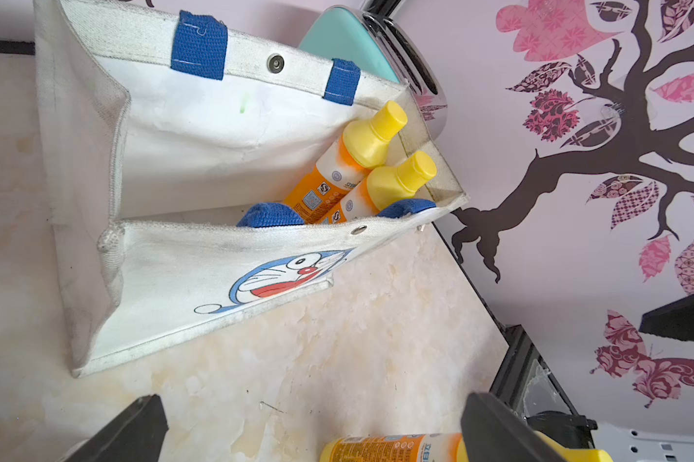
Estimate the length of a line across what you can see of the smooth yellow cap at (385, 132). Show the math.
Real span ≈ 6.1 cm
Opposite edges: (349, 152), (407, 121)
Span in pixels = sqrt((407 - 349)^2 + (152 - 121)^2) = 66 px
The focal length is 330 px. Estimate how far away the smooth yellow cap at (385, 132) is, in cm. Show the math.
Distance from the camera = focal length * real span / span in pixels = 330 * 6.1 / 66 = 30.5 cm
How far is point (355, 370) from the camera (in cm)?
45.1
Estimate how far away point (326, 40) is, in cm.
52.3
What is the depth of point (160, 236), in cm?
14.0
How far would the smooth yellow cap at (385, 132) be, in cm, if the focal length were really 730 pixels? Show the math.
Distance from the camera = focal length * real span / span in pixels = 730 * 6.1 / 66 = 67.5 cm
